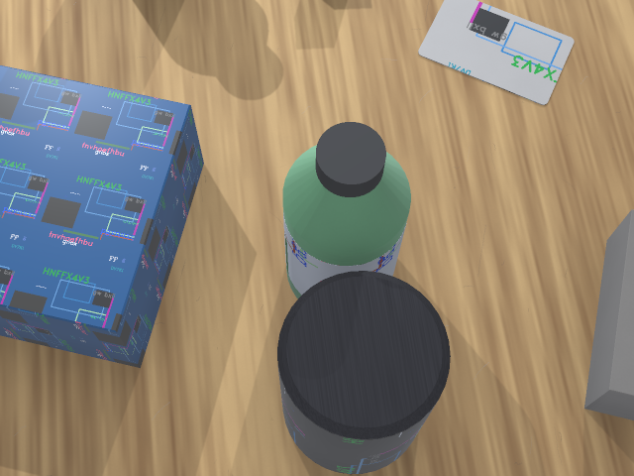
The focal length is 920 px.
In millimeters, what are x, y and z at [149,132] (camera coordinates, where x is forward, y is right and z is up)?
(473, -87, 54)

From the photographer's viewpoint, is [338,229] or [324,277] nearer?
[338,229]

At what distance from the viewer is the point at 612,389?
44.9cm

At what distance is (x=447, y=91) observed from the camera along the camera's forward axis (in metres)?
0.564

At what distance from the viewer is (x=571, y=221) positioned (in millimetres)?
531

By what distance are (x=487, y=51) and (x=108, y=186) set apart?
25.7cm

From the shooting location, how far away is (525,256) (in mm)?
523

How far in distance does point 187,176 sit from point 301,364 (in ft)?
0.538

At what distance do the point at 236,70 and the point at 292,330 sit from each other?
231 millimetres

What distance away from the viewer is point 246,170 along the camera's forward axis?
54.2 cm

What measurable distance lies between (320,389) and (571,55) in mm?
306

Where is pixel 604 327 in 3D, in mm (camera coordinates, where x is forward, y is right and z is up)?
(486, 153, -48)

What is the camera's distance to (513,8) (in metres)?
0.588

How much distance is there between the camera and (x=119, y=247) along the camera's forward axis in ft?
1.472

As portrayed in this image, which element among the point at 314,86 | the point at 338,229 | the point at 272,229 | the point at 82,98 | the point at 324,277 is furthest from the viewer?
the point at 314,86

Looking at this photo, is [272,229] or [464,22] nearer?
[272,229]

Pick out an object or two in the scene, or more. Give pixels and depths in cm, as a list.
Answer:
- bottle (344, 207): 40.2 cm

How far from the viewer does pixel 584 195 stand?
21.17 inches
